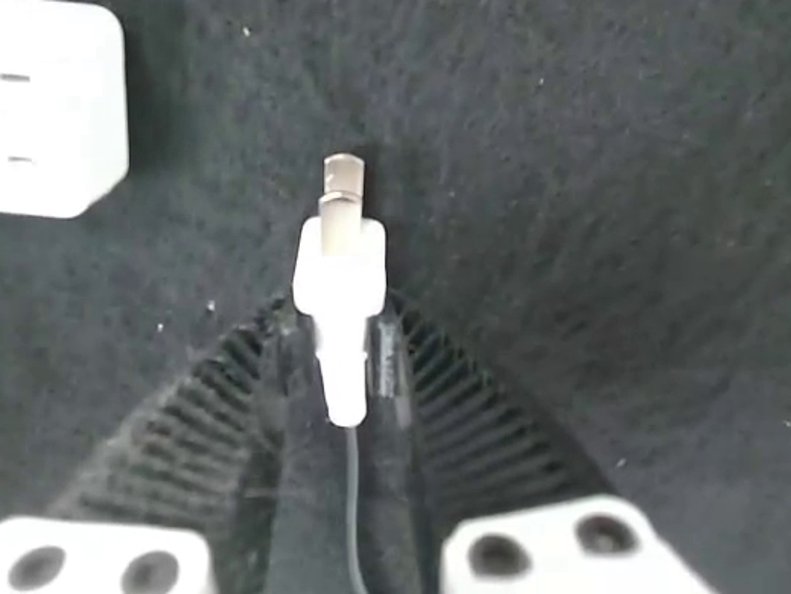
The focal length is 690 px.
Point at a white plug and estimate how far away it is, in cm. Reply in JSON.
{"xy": [341, 262], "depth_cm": 11.3}
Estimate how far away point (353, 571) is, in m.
0.155
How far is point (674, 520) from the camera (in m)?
0.145
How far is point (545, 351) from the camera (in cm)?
13.0
